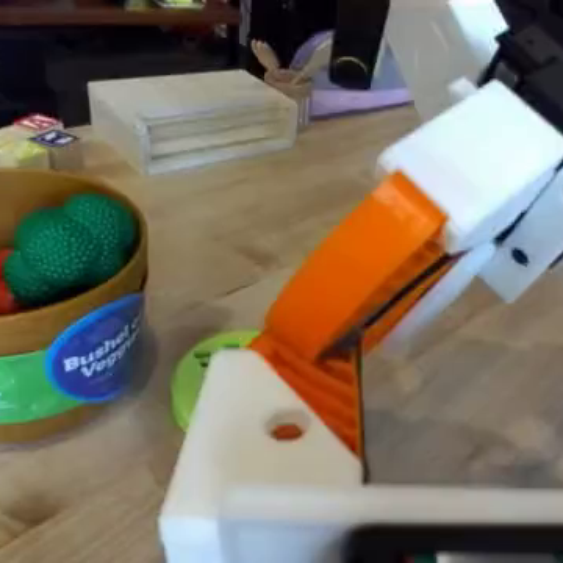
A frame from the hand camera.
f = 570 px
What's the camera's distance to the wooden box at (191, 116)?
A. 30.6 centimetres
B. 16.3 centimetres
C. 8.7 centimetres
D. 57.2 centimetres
D. 57.2 centimetres
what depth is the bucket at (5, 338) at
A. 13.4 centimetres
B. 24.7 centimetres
B. 24.7 centimetres
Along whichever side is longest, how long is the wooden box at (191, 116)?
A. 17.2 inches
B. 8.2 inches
B. 8.2 inches
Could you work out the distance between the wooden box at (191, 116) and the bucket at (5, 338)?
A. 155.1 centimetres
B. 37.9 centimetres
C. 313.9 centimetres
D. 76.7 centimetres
B. 37.9 centimetres
